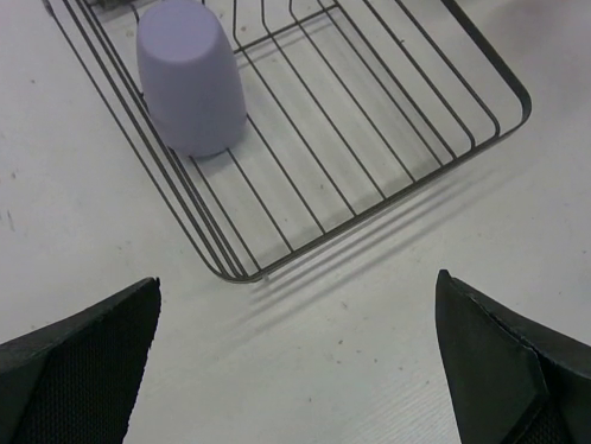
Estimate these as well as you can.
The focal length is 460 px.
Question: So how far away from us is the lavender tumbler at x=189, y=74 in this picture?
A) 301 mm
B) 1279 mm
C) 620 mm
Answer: A

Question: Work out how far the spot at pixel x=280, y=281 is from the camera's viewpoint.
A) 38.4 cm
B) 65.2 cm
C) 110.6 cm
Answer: A

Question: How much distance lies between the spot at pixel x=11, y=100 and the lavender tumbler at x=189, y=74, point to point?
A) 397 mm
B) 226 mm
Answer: B

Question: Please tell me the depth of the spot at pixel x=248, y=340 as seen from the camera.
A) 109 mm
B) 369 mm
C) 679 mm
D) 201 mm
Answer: B

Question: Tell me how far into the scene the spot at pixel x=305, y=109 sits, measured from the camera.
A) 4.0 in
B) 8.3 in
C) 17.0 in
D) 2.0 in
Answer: C

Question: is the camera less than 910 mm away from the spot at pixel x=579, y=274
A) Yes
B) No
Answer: A

